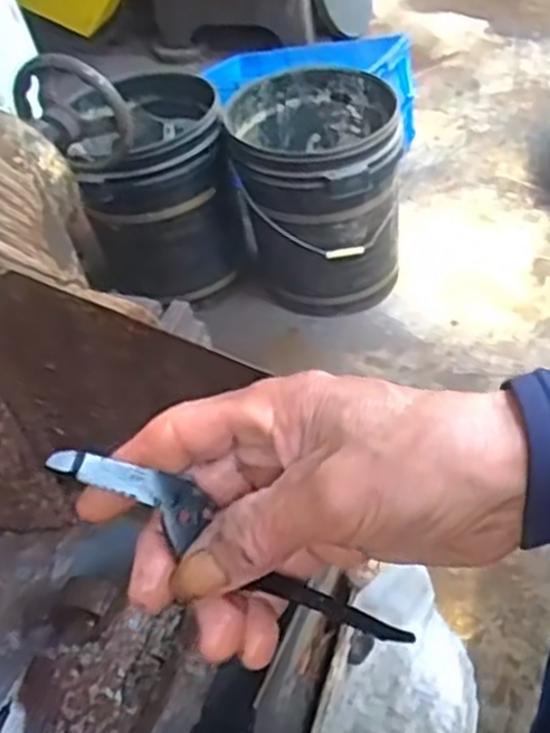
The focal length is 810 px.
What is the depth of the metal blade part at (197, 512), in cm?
29.5
